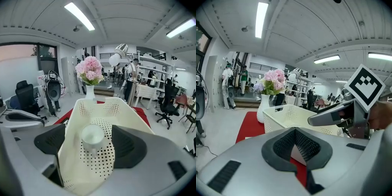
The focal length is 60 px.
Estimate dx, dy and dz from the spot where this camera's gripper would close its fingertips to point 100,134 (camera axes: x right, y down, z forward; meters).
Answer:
(0.035, 0.071, 0.072)

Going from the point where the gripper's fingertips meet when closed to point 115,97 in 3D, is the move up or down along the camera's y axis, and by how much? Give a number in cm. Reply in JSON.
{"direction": "up", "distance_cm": 5.3}

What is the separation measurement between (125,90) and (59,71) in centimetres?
312.2

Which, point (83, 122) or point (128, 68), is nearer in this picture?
point (83, 122)

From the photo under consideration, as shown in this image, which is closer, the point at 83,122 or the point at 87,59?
the point at 87,59

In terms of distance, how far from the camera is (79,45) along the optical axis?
8.735 feet

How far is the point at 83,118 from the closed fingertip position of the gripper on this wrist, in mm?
252

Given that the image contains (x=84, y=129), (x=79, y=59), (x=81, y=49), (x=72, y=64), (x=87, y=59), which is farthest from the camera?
(x=81, y=49)

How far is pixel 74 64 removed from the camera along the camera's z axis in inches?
98.16

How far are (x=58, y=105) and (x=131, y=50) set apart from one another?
5.94 meters

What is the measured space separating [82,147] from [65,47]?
375.8 centimetres

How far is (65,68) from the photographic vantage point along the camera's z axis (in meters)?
2.21

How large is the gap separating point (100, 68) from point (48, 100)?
1.63 metres

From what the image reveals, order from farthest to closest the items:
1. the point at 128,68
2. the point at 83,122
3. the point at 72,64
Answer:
the point at 72,64
the point at 128,68
the point at 83,122

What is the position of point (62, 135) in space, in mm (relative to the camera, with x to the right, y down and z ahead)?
(-51, 58, 69)

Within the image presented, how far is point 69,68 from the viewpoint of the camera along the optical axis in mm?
2240

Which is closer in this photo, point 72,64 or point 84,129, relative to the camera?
point 84,129

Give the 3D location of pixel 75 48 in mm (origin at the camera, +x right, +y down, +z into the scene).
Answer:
(-1287, -3114, 2762)

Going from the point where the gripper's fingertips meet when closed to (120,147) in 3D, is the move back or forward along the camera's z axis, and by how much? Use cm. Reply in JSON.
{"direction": "back", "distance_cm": 4.2}

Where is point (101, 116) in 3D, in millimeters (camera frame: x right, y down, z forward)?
(23, 121, 371)

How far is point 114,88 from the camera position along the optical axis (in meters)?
3.47

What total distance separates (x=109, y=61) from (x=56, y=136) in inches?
12.69

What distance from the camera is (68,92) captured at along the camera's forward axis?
2.61 meters

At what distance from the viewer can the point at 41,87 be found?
135.2 cm

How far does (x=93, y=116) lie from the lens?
1.198 ft

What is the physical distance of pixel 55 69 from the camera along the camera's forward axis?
2.17 metres

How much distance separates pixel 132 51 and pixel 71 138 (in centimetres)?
581.8
